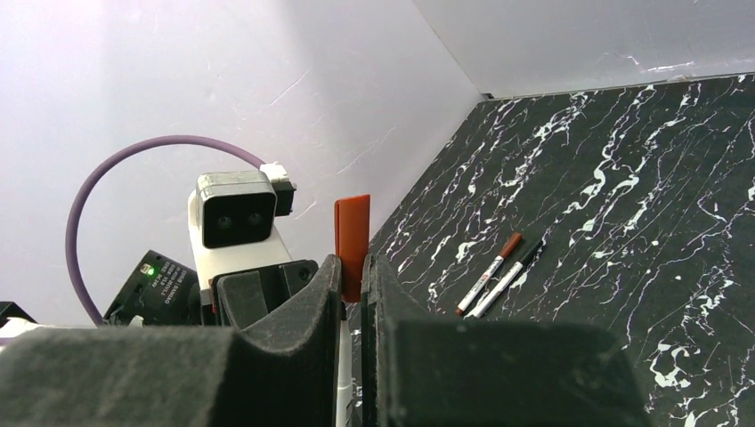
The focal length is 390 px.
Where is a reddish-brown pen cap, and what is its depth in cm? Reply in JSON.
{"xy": [353, 206], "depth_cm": 14.0}
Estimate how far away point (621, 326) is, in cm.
38.4
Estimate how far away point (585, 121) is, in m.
0.61
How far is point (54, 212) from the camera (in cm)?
61.4
